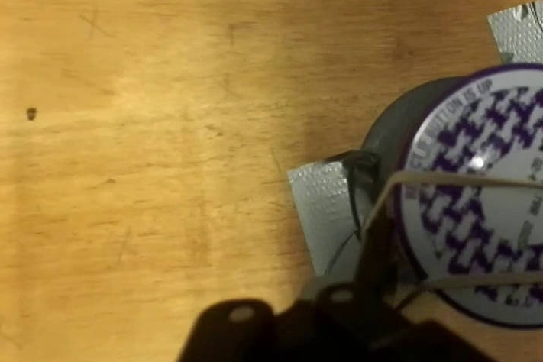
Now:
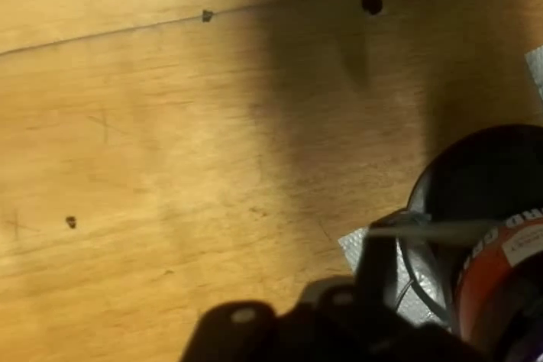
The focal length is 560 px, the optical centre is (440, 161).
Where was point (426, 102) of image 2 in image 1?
[393, 46]
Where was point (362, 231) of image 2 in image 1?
[313, 165]
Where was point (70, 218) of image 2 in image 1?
[31, 110]
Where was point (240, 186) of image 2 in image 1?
[203, 102]
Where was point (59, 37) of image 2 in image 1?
out of view
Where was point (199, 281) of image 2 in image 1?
[138, 196]
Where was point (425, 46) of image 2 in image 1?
out of view
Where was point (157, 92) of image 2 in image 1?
[149, 2]
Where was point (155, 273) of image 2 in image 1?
[96, 181]
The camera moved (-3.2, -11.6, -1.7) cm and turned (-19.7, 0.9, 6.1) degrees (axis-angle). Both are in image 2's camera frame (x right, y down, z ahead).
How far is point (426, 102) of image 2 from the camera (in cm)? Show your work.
Match in image 1: (393, 46)
Lens distortion: small
With the camera's turn undone = (393, 46) rotated by (19.7, -0.9, -6.1) degrees = (352, -172)
Shift in y = -172 - 102 = -274 px
Pixels from centre = -172 - 161 = -333 px
Depth = (focal length * move down - pixels from centre * move ahead) / shift = (560 * (-11.6) - (-333) * (-1.7)) / (-274) = (-6496 - 566.1) / (-274) = -7062.1 / (-274) = 25.8 cm
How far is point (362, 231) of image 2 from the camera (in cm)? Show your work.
Match in image 1: (313, 165)
Lens distortion: small
With the camera's turn undone = (313, 165) rotated by (19.7, -0.9, -6.1) degrees = (287, -20)
Shift in y = -20 - 231 = -251 px
Pixels from centre = -20 - 161 = -181 px
Depth = (focal length * move down - pixels from centre * move ahead) / shift = (560 * (-11.6) - (-181) * (-1.7)) / (-251) = (-6496 - 307.7) / (-251) = -6803.7 / (-251) = 27.1 cm
